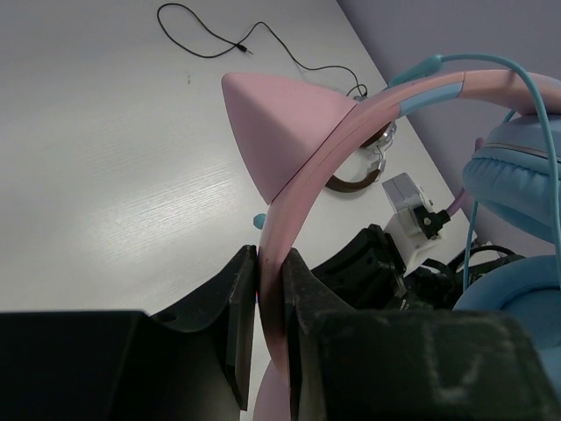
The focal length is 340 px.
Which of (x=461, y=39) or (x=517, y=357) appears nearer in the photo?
(x=517, y=357)

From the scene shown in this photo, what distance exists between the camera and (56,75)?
0.47 m

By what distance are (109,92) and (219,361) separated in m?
0.54

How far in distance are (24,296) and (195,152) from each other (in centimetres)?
28.5

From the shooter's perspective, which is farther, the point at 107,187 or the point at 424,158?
the point at 424,158

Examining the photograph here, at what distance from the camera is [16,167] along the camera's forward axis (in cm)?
41.5

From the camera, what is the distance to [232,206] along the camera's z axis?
1.727 feet

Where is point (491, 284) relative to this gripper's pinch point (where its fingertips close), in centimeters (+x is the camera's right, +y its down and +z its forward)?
(11.5, 2.0, 2.8)

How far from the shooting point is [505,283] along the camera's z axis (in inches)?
6.84

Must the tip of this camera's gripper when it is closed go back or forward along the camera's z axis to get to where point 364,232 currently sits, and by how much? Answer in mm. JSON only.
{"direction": "forward", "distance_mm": 180}

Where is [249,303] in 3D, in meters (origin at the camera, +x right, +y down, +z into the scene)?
(-0.011, 0.029, 0.112)

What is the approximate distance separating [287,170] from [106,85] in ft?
1.61

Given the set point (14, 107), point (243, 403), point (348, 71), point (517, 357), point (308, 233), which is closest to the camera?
point (517, 357)

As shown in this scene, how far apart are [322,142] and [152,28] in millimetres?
575

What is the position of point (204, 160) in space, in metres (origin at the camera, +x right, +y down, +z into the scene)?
(-0.121, -0.084, 0.530)

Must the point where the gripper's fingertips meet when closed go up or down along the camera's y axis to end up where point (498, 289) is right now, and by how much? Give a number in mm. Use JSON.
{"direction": "down", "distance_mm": 22}

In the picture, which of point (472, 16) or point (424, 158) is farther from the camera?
point (424, 158)

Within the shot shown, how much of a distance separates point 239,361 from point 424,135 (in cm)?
79.6

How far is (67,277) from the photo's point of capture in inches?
15.94

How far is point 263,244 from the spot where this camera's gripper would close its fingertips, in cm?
2.7

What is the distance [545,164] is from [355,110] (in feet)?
0.23

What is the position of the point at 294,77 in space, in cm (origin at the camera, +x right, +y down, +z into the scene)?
(2.3, -26.8, 66.5)

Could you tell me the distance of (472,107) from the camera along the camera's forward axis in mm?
686

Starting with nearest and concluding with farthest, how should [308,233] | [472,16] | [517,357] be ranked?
[517,357]
[308,233]
[472,16]

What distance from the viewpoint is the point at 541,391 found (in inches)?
1.16

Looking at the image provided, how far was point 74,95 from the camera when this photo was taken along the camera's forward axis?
472 mm

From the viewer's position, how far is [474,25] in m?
0.63
